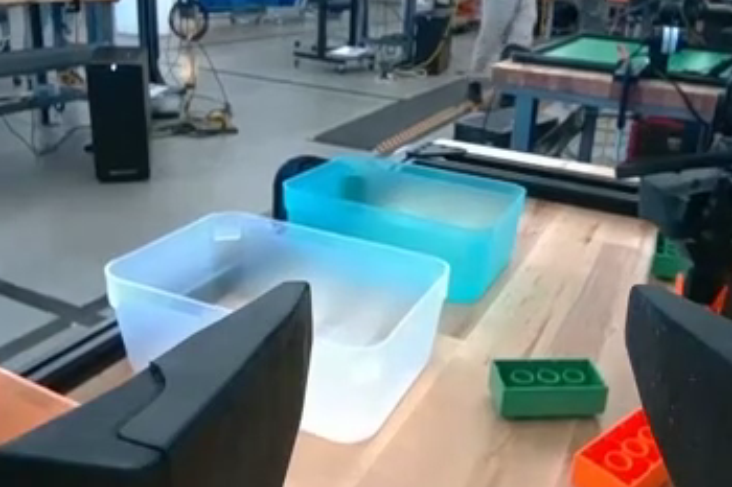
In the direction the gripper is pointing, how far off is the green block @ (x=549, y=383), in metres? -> 0.239 metres
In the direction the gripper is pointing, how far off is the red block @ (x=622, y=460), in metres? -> 0.177 metres
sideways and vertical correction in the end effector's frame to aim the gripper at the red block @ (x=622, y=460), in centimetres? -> right by 9.0 centimetres, down by 18.2 centimetres
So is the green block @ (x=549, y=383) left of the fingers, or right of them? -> right
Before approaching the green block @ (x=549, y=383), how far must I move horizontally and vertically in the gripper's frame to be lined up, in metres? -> right by 0.064 metres, down by 0.180 metres
